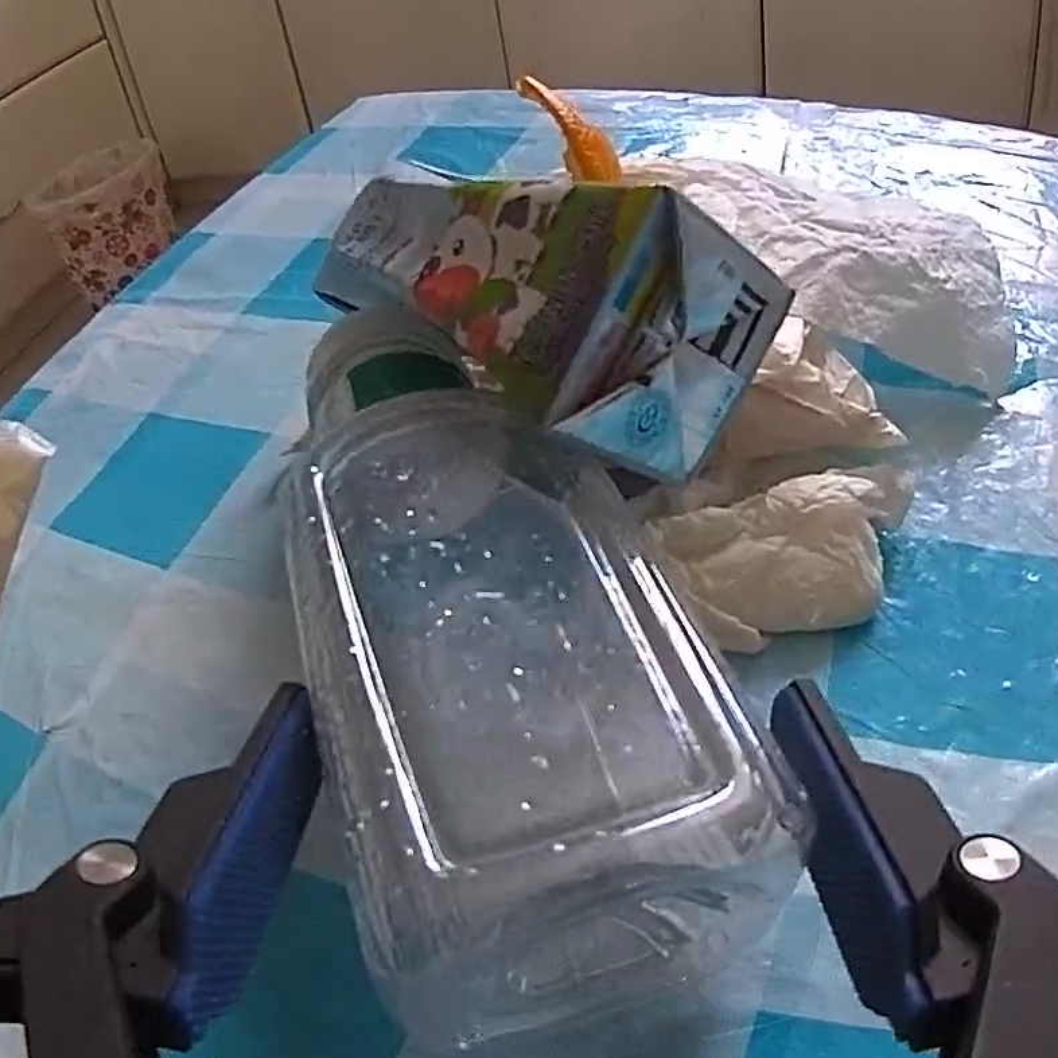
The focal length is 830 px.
Checking: how far is the bottle at (574, 821) from my camera right now?
=> 9.0 centimeters
Depth estimate for the small carton at (618, 316), please.
=> 12.5 centimeters
Does the small carton at (618, 316) fit in 2.3 centimeters of space side to side? (Y/N)
=> N
